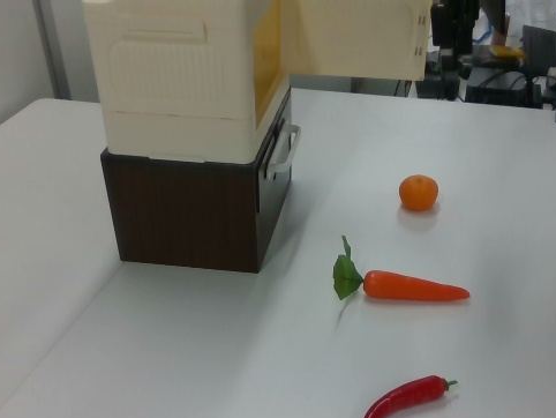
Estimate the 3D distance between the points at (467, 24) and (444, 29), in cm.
10.9
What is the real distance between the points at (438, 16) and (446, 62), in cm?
7.8
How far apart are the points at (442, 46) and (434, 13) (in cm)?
5.0
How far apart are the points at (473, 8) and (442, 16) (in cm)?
9.7
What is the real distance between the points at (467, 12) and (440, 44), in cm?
9.7
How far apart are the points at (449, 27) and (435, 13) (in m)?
0.028
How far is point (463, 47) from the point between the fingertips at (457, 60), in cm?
3.7
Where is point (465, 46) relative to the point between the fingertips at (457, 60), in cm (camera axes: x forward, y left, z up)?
1.8, -1.8, 2.7
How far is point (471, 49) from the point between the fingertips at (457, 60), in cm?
3.8
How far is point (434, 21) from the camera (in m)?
1.005
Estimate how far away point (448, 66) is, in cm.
105.3
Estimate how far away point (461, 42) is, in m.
1.108
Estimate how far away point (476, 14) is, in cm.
109.2
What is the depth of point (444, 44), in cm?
101.9
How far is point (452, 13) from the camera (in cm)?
102.0
